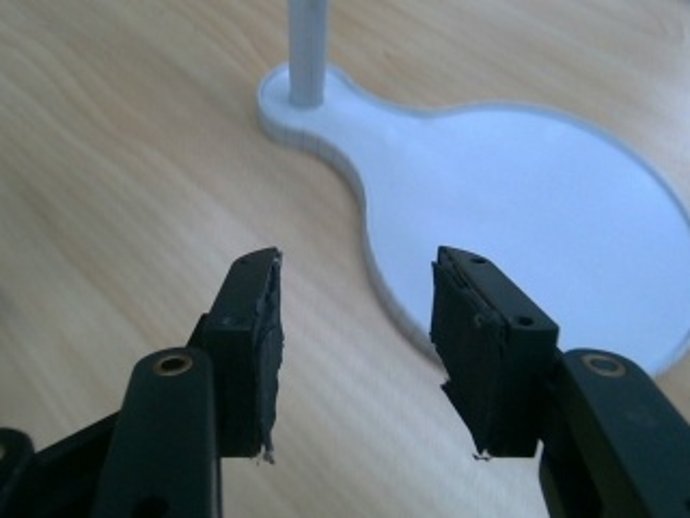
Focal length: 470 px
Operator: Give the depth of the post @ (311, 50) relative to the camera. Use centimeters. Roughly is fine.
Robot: 24 cm.
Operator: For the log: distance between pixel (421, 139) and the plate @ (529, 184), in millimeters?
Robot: 63 mm.
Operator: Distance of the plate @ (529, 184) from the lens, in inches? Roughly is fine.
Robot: 10 in.
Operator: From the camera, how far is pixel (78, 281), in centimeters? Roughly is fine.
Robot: 22 cm.
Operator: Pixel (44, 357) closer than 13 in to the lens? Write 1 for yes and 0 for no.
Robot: 1
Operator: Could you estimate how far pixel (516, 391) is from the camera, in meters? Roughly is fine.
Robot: 0.08 m.
